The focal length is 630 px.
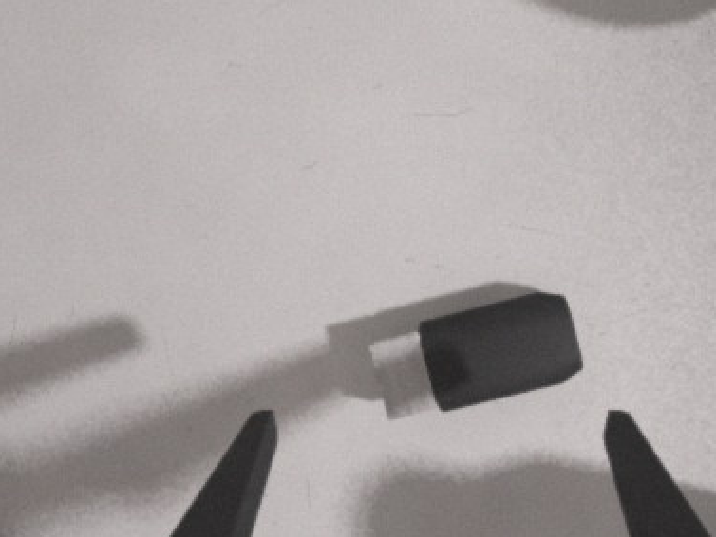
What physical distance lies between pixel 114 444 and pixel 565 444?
5.07 inches

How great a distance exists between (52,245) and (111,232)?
0.02 meters

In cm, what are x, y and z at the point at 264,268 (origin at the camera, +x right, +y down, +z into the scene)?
(-2.5, 0.0, 18.2)

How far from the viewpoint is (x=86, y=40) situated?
7.52 inches

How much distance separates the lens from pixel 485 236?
170mm

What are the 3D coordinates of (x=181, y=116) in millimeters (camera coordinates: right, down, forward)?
(-48, -42, 186)

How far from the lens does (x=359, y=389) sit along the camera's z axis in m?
0.18

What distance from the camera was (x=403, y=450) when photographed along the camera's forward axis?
0.17 metres

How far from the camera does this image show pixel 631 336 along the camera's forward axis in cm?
16.2

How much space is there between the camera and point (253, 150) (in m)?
0.18

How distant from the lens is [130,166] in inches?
7.44

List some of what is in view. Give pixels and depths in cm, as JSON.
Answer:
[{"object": "plug", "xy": [479, 355], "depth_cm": 15.4}]

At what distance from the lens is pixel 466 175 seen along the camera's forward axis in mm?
171

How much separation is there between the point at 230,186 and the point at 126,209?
3.1cm
